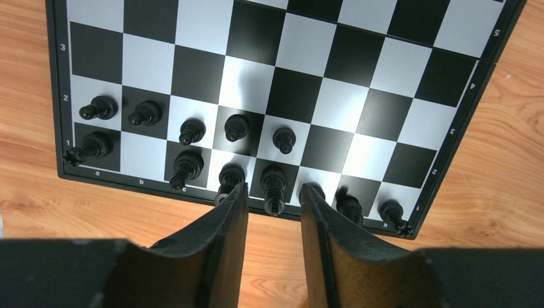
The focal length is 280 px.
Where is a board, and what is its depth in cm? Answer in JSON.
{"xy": [363, 73], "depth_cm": 17.8}
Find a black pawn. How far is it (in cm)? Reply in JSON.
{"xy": [102, 108], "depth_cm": 17.5}
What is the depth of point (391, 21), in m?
0.167
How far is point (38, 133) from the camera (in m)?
0.206
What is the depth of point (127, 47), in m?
0.170
